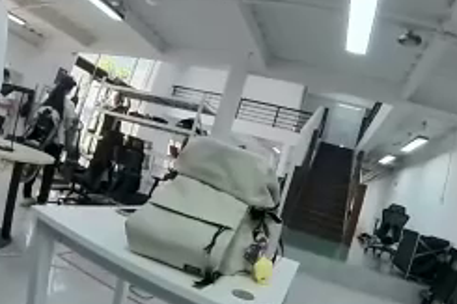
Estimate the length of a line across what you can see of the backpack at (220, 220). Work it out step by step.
True span ≈ 34.7 cm
Edge pixels: (168, 179), (263, 255)
Span in pixels = √((263 - 168)² + (255 - 179)²) = 122 px
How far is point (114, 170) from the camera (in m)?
3.518
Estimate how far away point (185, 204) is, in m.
0.728
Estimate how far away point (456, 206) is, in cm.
372.7
